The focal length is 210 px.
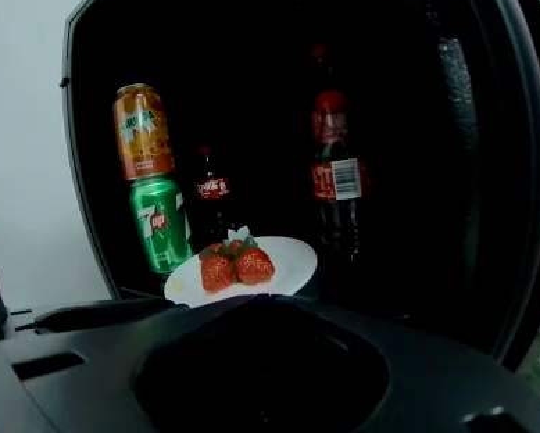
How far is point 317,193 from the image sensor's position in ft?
0.583

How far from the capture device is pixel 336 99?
6.08 inches

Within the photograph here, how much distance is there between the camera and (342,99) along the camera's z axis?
154mm

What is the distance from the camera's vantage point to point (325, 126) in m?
0.168

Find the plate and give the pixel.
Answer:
(285,254)

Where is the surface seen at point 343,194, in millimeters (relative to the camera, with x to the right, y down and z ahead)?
(58, -16, 159)

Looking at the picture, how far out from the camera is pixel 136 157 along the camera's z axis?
7.72 inches

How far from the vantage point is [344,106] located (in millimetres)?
156

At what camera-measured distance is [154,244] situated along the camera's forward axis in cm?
22.0

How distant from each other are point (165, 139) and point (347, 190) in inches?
7.89

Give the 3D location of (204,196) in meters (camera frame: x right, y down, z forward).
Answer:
(-0.107, -0.032, 0.332)

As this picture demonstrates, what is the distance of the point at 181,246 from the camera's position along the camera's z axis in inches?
9.22
